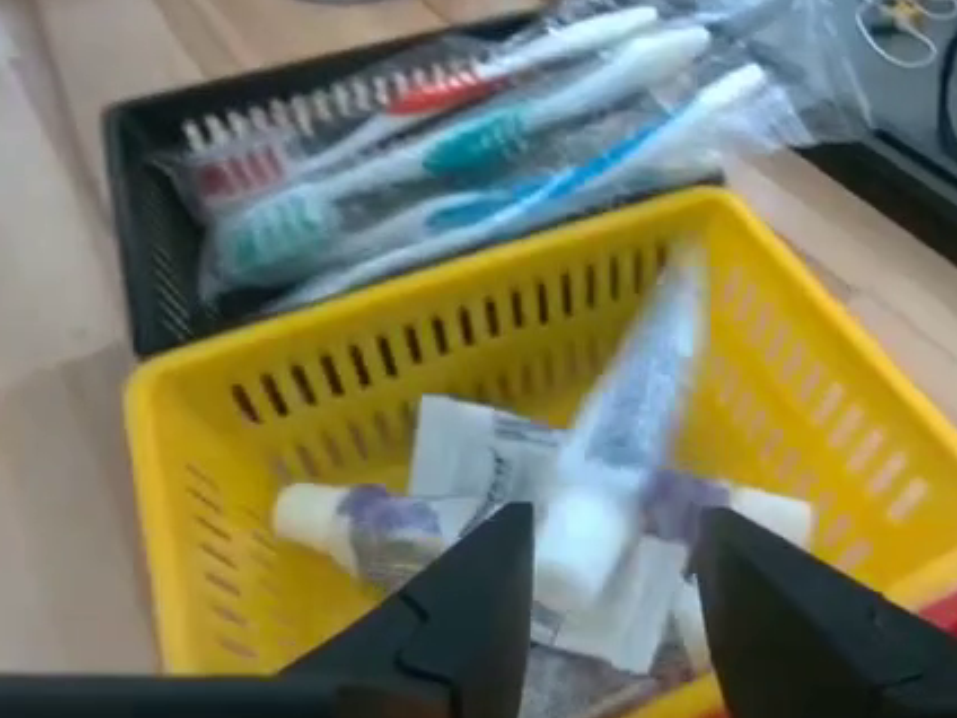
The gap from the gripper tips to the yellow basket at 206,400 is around 11 cm.
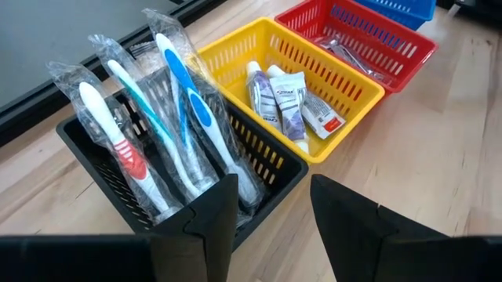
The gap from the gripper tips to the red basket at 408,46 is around 28 cm.
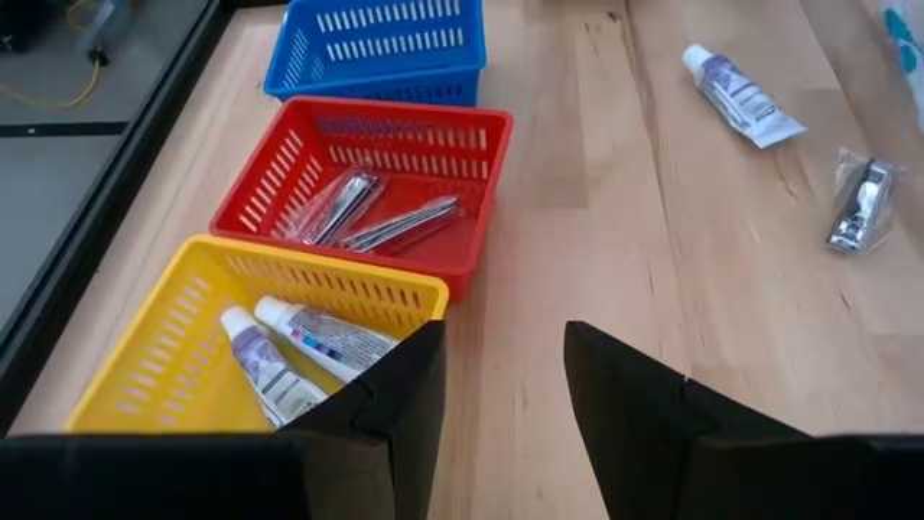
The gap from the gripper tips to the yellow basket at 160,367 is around 22 cm.
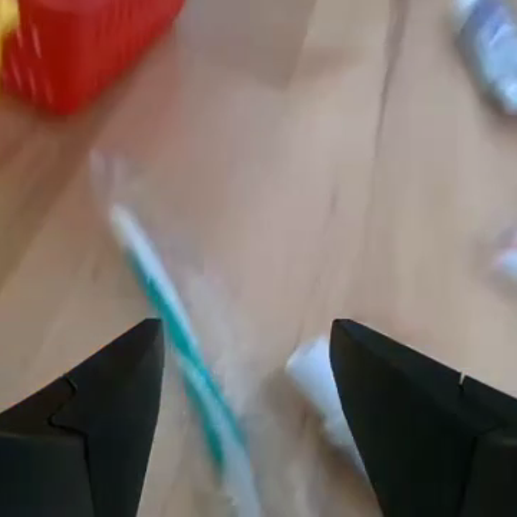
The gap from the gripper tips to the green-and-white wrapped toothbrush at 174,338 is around 4 cm.
